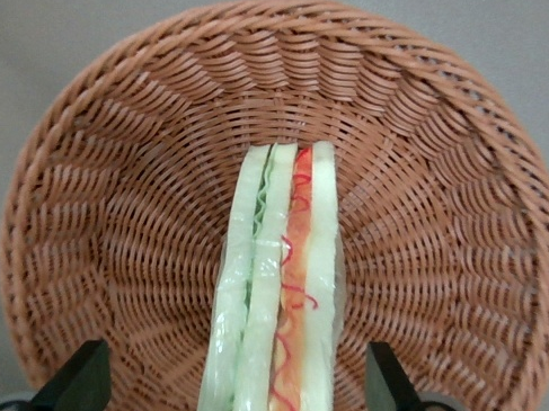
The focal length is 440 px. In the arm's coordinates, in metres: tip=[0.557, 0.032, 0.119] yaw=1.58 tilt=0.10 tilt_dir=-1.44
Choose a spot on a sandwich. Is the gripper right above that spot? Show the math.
Sandwich: at (276, 293)
Where the gripper would land: (245, 335)
Offset right in the picture ≈ 0.012 m
Offset up in the picture ≈ 0.013 m
Picture right, in the arm's axes = (cos(yaw), sin(yaw)) = (cos(1.58), sin(1.58)) = (-0.009, 1.000)
Picture up, in the arm's axes = (-sin(yaw), cos(yaw)) = (-1.000, -0.009)
Move = offset right × picture right + offset up × picture up = 0.012 × (-0.009, 1.000) + 0.013 × (-1.000, -0.009) = (-0.013, 0.012) m
Target = tip + move = (0.557, 0.032) + (-0.013, 0.012) = (0.544, 0.044) m
Length of the move = √((-0.013)² + 0.012²) = 0.018 m
Lined up (within 0.02 m)? 0.018 < 0.02, so yes
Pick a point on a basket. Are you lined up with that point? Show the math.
Basket: at (135, 158)
Where the gripper would land: (245, 335)
Offset right in the picture ≈ -0.078 m
Offset up in the picture ≈ 0.065 m
Picture right, in the arm's axes = (cos(yaw), sin(yaw)) = (cos(1.58), sin(1.58)) = (-0.009, 1.000)
Picture up, in the arm's axes = (-sin(yaw), cos(yaw)) = (-1.000, -0.009)
Move = offset right × picture right + offset up × picture up = -0.078 × (-0.009, 1.000) + 0.065 × (-1.000, -0.009) = (-0.064, -0.079) m
Target = tip + move = (0.557, 0.032) + (-0.064, -0.079) = (0.493, -0.047) m
Length of the move = √((-0.064)² + (-0.079)²) = 0.102 m
Lined up (within 0.02 m)? 0.102 ≥ 0.02, so no
